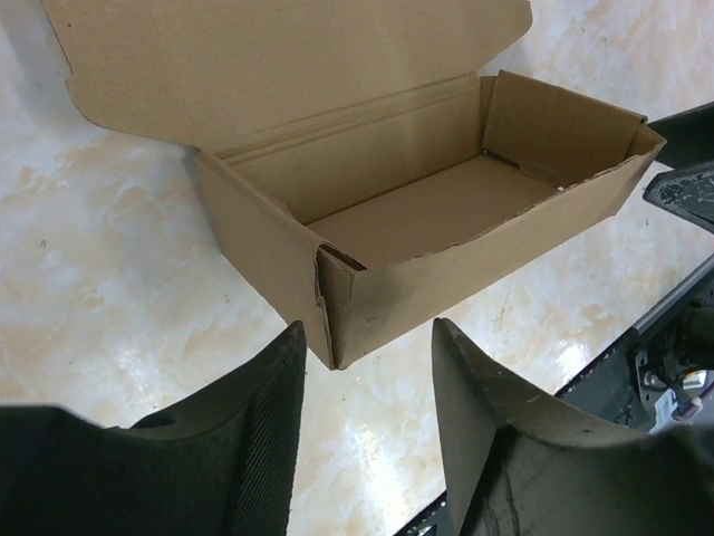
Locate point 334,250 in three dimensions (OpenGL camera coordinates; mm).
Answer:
(-7, 5, -144)

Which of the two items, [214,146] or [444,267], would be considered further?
[214,146]

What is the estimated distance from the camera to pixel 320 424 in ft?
0.880

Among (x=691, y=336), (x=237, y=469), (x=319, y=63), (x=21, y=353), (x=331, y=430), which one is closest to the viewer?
(x=237, y=469)

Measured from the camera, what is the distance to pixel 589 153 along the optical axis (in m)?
0.247

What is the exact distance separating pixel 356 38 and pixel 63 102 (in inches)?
5.26

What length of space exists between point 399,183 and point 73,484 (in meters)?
0.251

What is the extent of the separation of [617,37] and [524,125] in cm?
17.7

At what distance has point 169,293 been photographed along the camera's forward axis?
0.710ft

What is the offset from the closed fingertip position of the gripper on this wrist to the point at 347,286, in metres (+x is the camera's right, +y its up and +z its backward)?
(-0.007, 0.014, 0.011)

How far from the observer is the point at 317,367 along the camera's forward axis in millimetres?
263

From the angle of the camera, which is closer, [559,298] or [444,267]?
[444,267]

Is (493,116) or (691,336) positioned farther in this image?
(691,336)

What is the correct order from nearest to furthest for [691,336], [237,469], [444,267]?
[237,469]
[444,267]
[691,336]

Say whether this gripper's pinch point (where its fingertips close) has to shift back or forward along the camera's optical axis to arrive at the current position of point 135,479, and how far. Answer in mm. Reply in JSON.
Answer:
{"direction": "back", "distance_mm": 106}

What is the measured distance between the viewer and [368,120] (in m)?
0.252

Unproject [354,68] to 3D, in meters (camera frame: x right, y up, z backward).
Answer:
(-0.001, 0.100, -0.242)

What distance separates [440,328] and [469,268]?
43 mm

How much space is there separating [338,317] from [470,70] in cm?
20.3

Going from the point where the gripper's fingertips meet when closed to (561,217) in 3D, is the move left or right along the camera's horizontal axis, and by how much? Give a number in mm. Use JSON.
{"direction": "right", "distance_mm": 79}

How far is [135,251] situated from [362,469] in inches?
7.06

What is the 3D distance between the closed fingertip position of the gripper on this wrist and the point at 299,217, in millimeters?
109

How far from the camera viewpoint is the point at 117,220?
7.95 inches

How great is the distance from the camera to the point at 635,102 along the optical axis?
1.292ft

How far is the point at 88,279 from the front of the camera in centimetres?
19.9

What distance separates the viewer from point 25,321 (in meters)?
0.190

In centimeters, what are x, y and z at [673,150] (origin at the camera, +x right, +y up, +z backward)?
(16.7, 6.2, -24.7)
